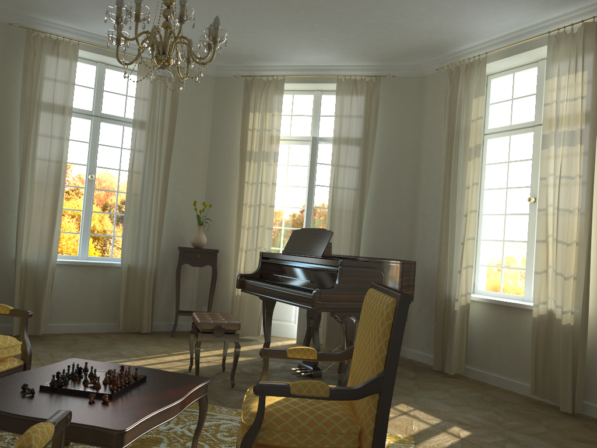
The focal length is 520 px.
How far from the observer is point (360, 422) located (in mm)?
2169

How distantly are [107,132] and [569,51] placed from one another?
17.5 feet

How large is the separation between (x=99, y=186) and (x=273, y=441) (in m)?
5.38

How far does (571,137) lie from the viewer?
458 cm

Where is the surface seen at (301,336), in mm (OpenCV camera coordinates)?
(34, 1453, 6659)

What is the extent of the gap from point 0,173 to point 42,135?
24.4 inches

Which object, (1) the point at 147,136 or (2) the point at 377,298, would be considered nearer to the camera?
(2) the point at 377,298

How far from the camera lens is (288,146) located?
23.6 feet

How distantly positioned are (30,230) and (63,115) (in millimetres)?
1361

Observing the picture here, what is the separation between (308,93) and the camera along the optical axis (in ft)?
23.4

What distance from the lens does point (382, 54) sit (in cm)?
616

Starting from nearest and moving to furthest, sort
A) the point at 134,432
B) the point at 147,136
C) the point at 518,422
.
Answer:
the point at 134,432
the point at 518,422
the point at 147,136

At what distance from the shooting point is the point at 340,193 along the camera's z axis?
6.45 meters

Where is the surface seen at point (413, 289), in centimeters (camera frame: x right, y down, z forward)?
(122, 69, 551)

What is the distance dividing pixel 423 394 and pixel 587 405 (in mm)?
1364

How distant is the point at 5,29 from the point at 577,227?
20.6 ft

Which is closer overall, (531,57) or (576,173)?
(576,173)

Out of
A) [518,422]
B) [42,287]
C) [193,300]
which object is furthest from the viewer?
[193,300]

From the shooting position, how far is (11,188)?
19.2 feet

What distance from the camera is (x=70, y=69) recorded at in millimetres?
5992

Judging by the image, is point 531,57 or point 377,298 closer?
point 377,298

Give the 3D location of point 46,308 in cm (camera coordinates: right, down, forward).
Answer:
(-286, 96, 587)

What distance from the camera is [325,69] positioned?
22.1 ft
